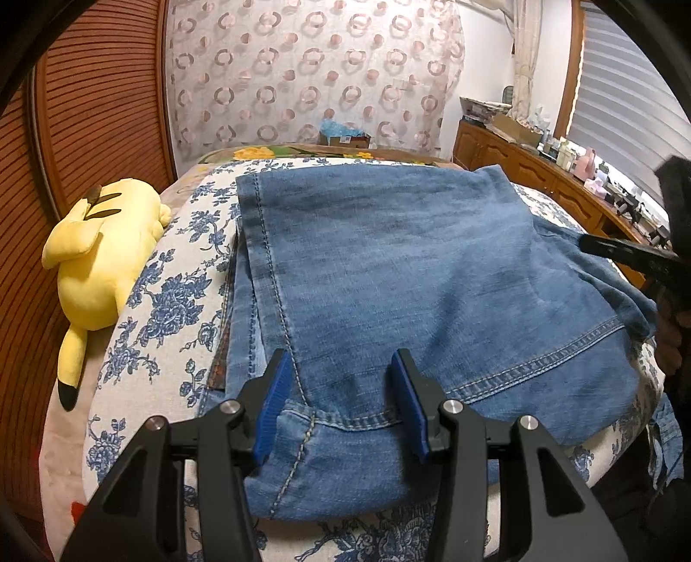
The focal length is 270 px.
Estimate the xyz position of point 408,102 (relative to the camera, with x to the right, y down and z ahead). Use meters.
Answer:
(0.510, -1.458, 1.694)

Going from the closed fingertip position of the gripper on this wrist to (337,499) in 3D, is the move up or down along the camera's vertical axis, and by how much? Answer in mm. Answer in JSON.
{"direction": "down", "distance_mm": 45}

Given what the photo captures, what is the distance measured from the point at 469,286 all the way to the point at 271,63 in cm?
208.0

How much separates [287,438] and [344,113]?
84.88 inches

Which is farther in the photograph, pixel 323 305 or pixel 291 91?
pixel 291 91

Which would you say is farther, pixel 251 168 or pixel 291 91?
pixel 291 91

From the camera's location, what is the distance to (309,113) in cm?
169.3

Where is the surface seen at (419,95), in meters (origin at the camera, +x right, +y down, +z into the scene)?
(0.603, -1.516, 1.648)

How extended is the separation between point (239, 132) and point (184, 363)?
2.091 m

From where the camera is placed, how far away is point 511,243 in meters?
0.178

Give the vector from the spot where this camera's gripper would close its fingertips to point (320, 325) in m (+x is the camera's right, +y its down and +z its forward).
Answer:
(-0.012, -0.014, 0.010)

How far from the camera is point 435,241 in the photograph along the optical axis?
19.0 cm

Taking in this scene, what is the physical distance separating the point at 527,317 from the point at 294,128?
208.8 cm

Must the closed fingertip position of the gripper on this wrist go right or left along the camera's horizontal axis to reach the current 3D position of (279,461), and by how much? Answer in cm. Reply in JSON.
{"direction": "left", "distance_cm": 2.5}

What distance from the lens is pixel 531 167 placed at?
123.7cm

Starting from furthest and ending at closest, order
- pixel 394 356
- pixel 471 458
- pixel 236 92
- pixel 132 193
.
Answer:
pixel 236 92 > pixel 132 193 > pixel 394 356 > pixel 471 458

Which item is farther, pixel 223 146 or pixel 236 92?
pixel 223 146

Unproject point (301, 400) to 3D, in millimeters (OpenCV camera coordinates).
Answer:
(-19, 51, 112)

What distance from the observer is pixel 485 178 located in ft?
0.739

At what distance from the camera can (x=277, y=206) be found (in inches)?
6.62

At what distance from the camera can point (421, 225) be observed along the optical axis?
0.196 metres

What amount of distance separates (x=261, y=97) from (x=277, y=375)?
2.099 metres

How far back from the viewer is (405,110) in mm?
1746

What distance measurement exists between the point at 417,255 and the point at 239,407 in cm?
14.8

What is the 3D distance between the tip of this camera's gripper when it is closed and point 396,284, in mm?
59

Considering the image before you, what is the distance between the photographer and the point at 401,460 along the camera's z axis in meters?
0.088

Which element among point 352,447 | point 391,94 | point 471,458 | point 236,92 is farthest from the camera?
point 391,94
